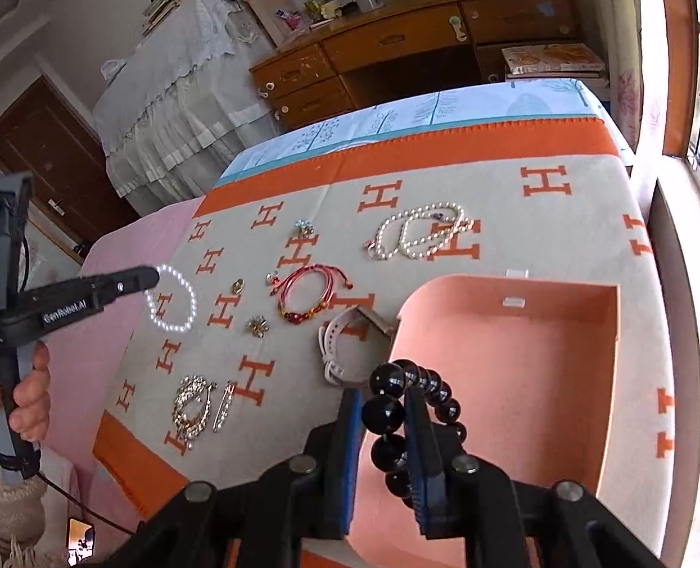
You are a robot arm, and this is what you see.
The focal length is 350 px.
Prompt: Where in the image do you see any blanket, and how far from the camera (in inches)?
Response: 549,236, 9.6 in

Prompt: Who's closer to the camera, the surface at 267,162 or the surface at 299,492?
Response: The surface at 299,492.

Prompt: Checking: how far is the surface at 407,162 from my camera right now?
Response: 15.1 in.

